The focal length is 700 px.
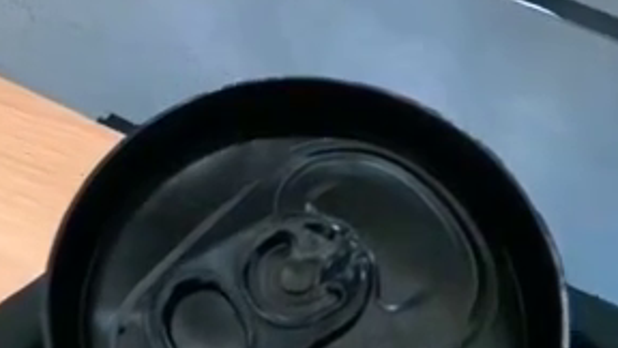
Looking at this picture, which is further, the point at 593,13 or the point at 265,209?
the point at 593,13

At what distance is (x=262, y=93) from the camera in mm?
92

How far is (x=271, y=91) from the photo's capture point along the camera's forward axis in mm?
91

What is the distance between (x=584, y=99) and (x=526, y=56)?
157mm

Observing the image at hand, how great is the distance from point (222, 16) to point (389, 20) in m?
0.39

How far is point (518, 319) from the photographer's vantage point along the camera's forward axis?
0.08 metres

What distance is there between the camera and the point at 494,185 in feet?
0.29

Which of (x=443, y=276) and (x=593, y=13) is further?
(x=593, y=13)

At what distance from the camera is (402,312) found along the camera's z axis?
0.262 feet

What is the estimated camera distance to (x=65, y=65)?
1402 mm

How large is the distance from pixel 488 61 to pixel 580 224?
0.41m

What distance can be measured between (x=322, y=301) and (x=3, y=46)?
1490 millimetres

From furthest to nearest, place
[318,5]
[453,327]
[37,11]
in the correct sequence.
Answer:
1. [318,5]
2. [37,11]
3. [453,327]

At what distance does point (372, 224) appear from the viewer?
85 millimetres

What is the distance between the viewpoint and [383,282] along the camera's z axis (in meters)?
0.08

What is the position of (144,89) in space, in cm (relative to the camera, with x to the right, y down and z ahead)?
(-34.0, -17.5, 141.1)

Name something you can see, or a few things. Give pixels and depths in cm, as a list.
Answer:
- canned beverage [305,325]: 7.8 cm

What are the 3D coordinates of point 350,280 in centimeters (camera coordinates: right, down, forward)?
(0.4, 1.2, 8.0)
